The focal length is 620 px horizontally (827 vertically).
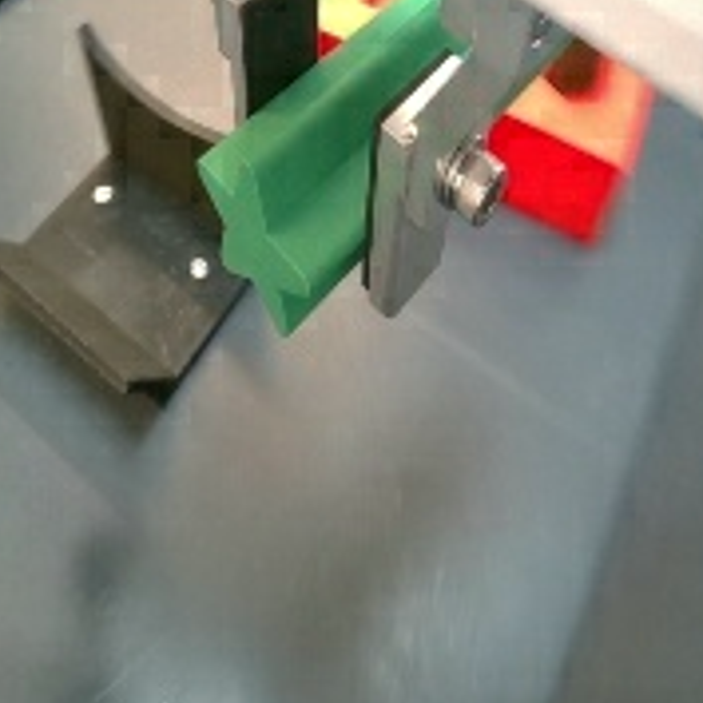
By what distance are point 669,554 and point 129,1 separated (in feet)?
1.456

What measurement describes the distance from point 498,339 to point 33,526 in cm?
24.6

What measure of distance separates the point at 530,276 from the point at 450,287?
48mm

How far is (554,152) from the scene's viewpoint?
351 mm

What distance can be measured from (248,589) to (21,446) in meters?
0.127

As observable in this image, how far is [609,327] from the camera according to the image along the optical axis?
13.88 inches

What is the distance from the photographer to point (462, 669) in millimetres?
269

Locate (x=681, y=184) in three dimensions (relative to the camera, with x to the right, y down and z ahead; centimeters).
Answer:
(20.9, -8.0, 40.5)

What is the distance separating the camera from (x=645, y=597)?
26.2 cm

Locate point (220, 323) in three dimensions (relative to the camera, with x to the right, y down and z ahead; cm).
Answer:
(-7.2, -1.1, 33.5)

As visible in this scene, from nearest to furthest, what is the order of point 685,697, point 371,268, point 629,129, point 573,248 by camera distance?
point 371,268 → point 685,697 → point 629,129 → point 573,248

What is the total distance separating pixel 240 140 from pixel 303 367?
7.89 inches

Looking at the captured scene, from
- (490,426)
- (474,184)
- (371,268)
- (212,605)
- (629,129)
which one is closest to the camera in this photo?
(474,184)

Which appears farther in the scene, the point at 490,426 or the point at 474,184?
the point at 490,426

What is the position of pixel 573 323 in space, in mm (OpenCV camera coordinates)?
(123, -12, 353)

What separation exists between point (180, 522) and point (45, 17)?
33.0cm

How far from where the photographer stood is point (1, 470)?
0.291 m

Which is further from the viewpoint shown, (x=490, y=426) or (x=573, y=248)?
(x=573, y=248)

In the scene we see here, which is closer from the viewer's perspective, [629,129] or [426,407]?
[426,407]

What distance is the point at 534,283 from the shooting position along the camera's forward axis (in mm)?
363

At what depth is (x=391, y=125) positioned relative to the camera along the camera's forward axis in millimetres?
110

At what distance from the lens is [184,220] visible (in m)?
0.357

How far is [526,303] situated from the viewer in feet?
1.169
